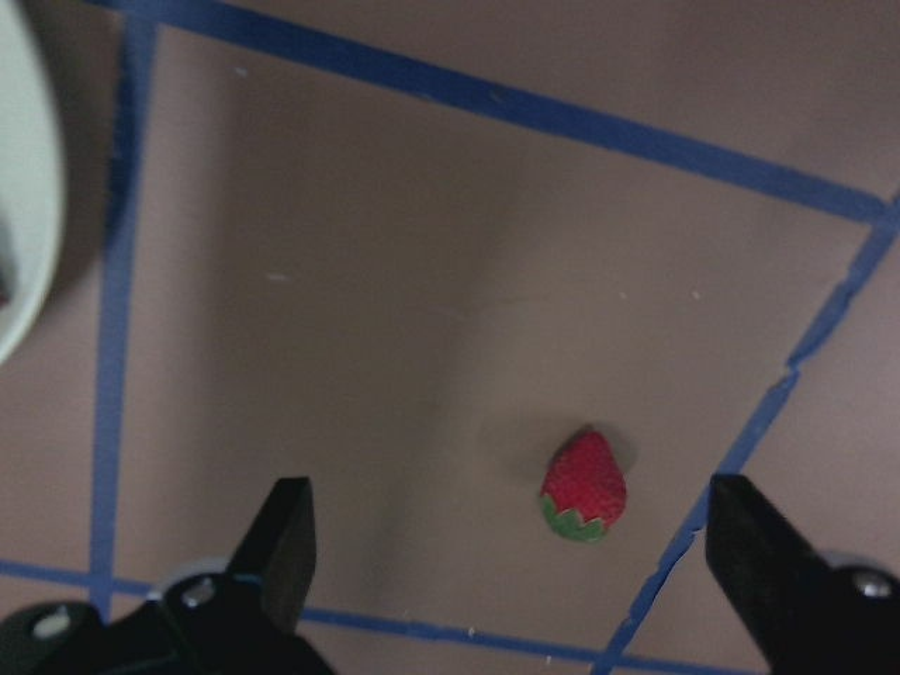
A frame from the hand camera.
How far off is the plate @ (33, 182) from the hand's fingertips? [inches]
6.0 inches.
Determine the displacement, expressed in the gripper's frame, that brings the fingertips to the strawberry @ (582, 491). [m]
Right: 0.030 metres, then down: 0.033 metres, then forward: 0.072 metres.
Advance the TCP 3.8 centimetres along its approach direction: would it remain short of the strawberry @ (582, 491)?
Yep.
